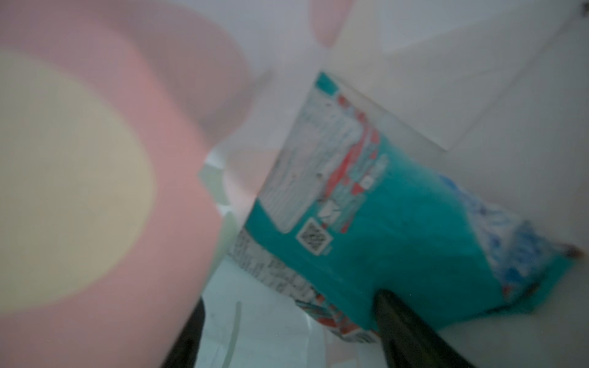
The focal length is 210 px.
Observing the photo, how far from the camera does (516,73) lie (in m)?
0.082

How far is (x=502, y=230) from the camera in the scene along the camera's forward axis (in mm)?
75

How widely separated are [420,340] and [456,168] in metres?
0.070

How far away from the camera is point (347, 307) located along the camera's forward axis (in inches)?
3.48

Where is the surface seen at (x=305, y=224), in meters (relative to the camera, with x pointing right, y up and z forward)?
(0.007, -0.016, 0.085)

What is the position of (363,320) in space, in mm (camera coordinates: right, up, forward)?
(33, -57, 91)

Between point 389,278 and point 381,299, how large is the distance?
1.3 centimetres

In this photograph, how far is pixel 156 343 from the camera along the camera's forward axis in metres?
0.065

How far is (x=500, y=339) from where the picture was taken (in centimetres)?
7.5

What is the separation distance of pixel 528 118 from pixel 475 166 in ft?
0.073

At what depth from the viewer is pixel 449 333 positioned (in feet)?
0.279

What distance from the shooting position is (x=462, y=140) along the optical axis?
94 millimetres

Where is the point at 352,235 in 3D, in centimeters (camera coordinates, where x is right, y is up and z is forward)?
(2.5, -1.9, 8.1)

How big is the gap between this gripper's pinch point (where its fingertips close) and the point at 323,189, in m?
0.052

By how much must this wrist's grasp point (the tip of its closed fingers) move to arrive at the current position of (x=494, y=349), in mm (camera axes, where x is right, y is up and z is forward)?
(75, -6, -20)

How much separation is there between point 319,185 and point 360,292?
0.046 m

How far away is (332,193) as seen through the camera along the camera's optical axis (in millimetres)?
80

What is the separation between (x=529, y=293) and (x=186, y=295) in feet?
0.498

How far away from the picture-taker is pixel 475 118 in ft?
0.300

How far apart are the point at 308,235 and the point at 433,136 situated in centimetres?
7.9
